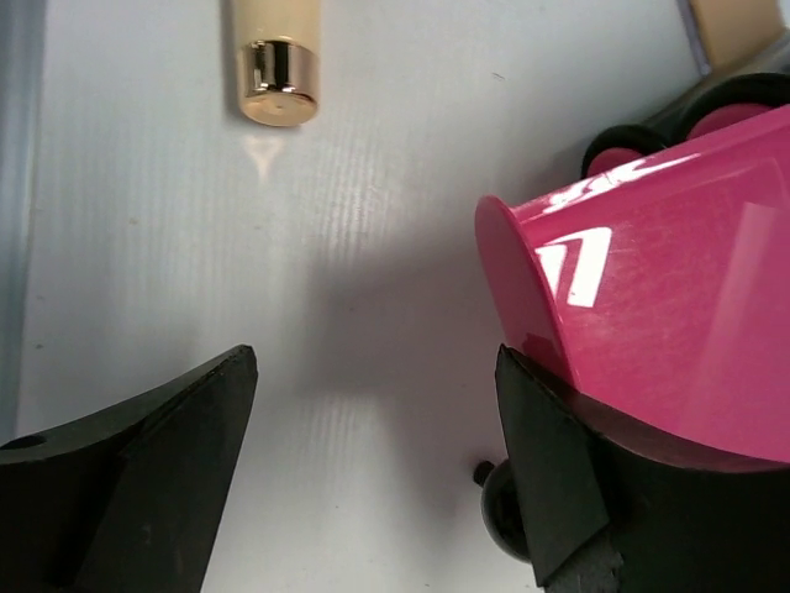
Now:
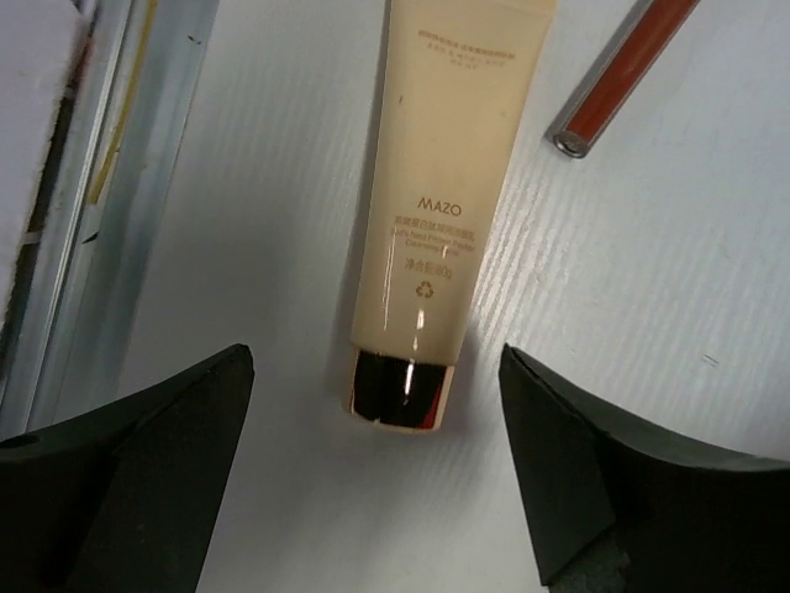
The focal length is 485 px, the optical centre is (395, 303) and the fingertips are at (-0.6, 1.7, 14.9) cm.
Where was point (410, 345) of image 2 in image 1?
[282, 29]
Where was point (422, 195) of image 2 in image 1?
out of view
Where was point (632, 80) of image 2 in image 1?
out of view
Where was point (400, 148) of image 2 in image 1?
out of view
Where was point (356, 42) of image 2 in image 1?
out of view
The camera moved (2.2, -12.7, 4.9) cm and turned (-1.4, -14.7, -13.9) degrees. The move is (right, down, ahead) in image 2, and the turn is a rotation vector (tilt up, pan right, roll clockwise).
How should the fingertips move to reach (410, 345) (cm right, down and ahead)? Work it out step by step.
In image 1: (282, 29)
Lens distortion: small
With the camera's turn undone = (282, 29) rotated by (1.4, 14.7, 13.9) degrees = (477, 11)
Disparity in y = 11 - 345 = -334 px
Pixels from centre = 11 - 303 = -292 px
Depth = (focal length * move down - pixels from centre * move ahead) / disparity = (485 * (-12.7) - (-292) * 4.9) / (-334) = (-6159.5 - (-1430.8)) / (-334) = -4728.7 / (-334) = 14.2 cm
Right of the camera = (x - centre x) * depth / focal length = (410 - 395) * 14.2 / 485 = 0.4 cm
Down from the camera = (y - centre y) * depth / focal length = (345 - 303) * 14.2 / 485 = 1.2 cm
Offset = (right, down, depth) - fingertips = (0.4, 1.2, 14.2) - (-0.6, 1.7, 14.9) = (1.0, -0.5, -0.7) cm
Would closing now pinch that exact spot? yes
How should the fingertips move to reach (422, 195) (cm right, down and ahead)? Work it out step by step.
In image 1: out of view, so can't triangulate
Depth ~ 13.9 cm
Right of the camera = (x - centre x) * depth / focal length = (422 - 395) * 13.9 / 485 = 0.8 cm
Down from the camera = (y - centre y) * depth / focal length = (195 - 303) * 13.9 / 485 = -3.1 cm
Offset = (right, down, depth) - fingertips = (0.8, -3.1, 13.9) - (-0.6, 1.7, 14.9) = (1.4, -4.8, -1.0) cm
Would closing now pinch that exact spot? no
